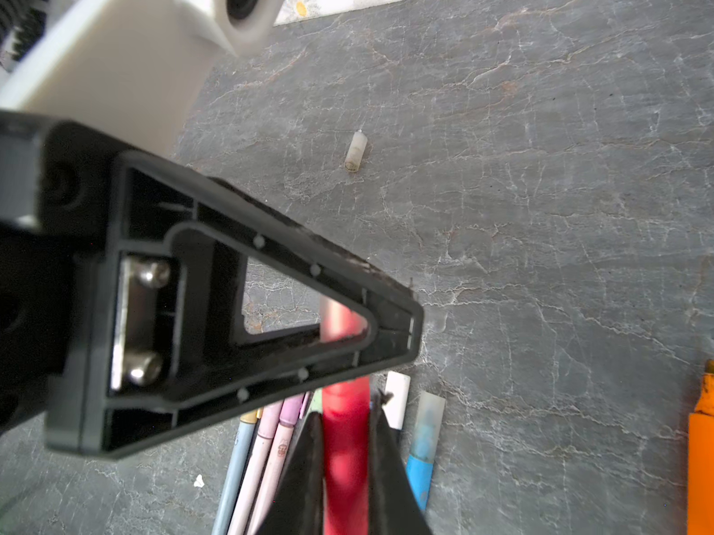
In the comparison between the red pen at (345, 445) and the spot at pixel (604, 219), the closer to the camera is the red pen at (345, 445).
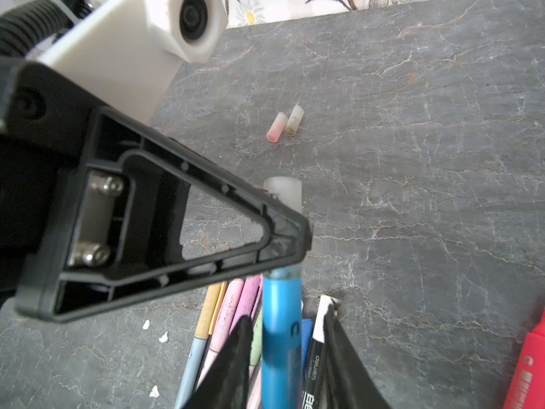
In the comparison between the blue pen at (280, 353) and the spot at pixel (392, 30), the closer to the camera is the blue pen at (280, 353).
